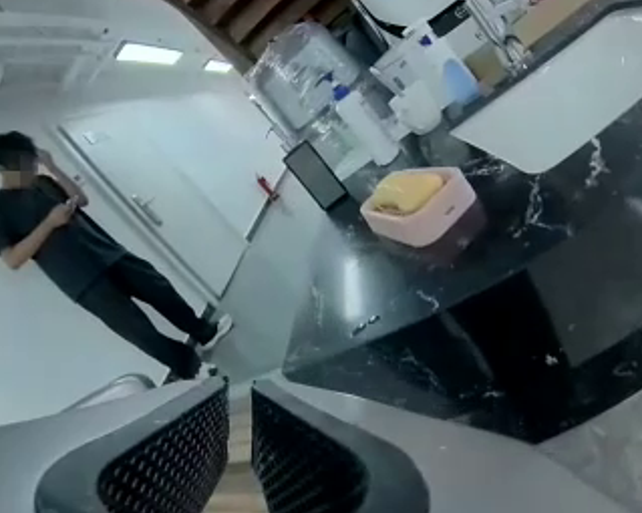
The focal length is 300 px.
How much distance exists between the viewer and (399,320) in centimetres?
25.0

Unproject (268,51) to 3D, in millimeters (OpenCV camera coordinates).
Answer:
(-216, -1021, 1309)

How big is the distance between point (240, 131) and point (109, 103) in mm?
2410

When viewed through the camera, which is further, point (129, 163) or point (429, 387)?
point (129, 163)

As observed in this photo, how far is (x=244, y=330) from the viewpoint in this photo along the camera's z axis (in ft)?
5.945

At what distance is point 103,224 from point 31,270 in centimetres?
62.7

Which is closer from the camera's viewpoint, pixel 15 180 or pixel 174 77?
pixel 15 180

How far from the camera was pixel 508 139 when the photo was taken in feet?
1.115

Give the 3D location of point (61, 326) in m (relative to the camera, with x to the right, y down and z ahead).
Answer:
(-1.364, 0.422, 1.244)

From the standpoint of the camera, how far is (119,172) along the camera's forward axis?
200.7cm

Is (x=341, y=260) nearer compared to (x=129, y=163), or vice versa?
(x=341, y=260)

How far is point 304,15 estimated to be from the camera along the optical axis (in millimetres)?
1968

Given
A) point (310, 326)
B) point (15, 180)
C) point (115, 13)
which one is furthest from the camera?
point (115, 13)

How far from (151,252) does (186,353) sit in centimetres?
90.3

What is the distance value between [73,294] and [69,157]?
1.185 metres

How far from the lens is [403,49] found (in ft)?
3.238

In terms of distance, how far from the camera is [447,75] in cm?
47.6

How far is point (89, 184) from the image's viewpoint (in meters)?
1.722

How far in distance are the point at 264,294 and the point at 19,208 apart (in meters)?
1.609

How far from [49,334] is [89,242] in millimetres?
565

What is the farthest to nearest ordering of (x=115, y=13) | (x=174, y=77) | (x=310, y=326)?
(x=174, y=77), (x=115, y=13), (x=310, y=326)

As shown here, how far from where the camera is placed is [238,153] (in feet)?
13.099

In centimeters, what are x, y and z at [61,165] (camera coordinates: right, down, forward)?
(-176.9, -62.1, 154.6)
